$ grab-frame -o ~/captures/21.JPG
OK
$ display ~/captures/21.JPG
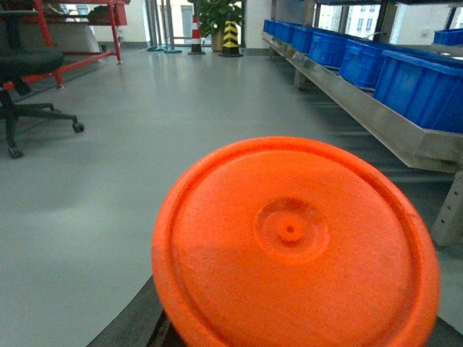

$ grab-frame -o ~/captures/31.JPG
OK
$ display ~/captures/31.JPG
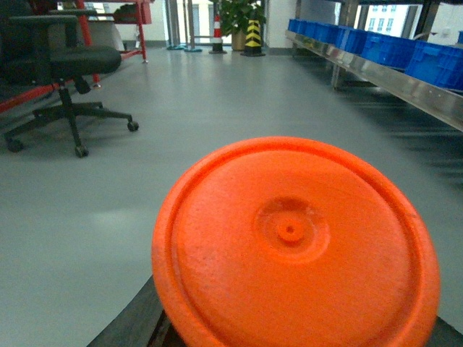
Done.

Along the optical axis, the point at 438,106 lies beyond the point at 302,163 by 42.0in.
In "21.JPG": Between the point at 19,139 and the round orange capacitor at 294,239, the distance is 77.3in.
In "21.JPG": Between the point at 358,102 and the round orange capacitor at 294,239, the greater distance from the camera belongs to the point at 358,102.
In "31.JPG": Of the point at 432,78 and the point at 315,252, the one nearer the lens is the point at 315,252.
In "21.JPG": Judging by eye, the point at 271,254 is 2.7in from the camera.
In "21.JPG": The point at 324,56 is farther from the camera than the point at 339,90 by 10.6in.
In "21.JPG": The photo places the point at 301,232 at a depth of 2.7in.
